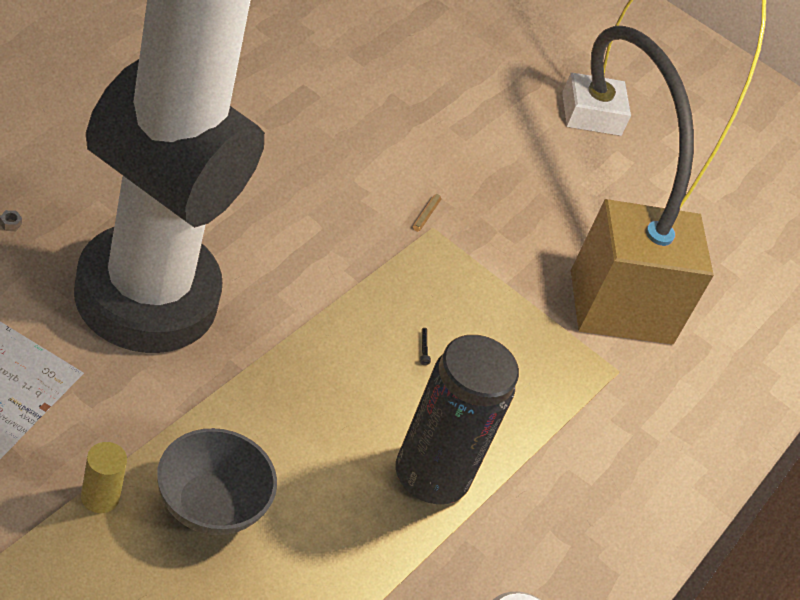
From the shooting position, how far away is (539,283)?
4.804 ft

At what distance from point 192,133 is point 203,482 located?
27.0 cm

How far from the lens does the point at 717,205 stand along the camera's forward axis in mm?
1594

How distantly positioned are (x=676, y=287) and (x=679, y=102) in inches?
6.26

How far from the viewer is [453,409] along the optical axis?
1.18m

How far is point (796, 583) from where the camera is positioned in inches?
95.34

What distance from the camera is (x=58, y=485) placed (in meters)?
1.21

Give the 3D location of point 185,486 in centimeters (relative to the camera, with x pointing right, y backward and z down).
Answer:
(-16.3, -122.4, 14.2)

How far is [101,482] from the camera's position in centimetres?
116.6

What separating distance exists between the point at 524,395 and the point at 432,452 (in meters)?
0.17

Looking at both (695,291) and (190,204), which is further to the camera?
(695,291)

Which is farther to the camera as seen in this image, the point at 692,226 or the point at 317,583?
the point at 692,226

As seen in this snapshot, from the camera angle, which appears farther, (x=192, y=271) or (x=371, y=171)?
(x=371, y=171)

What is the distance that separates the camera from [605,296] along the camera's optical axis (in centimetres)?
139.9

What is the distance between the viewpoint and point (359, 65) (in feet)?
5.25

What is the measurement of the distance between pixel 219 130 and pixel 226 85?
38mm

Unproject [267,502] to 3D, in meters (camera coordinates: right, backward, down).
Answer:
(-0.099, -1.200, 0.151)

